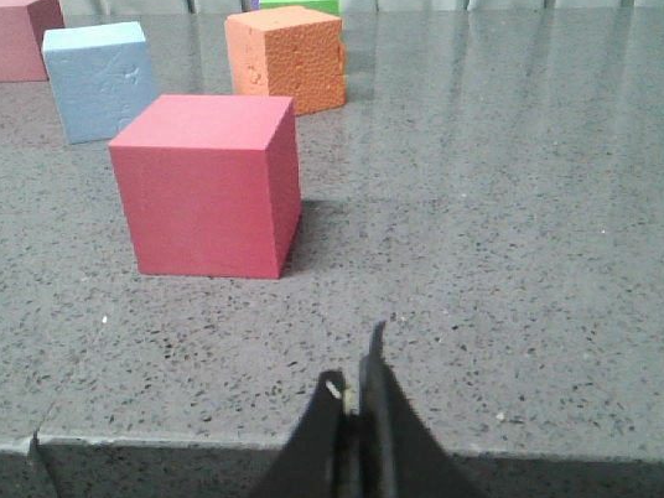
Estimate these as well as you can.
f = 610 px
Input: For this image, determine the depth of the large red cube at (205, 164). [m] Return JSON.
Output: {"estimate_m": 0.234}
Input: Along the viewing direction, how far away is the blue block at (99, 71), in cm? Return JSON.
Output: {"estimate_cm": 38.2}
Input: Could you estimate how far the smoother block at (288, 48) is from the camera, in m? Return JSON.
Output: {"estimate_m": 0.401}
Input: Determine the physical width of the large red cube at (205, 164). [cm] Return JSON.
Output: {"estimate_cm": 7.9}
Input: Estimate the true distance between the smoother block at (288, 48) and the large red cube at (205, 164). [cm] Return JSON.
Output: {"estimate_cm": 19.4}
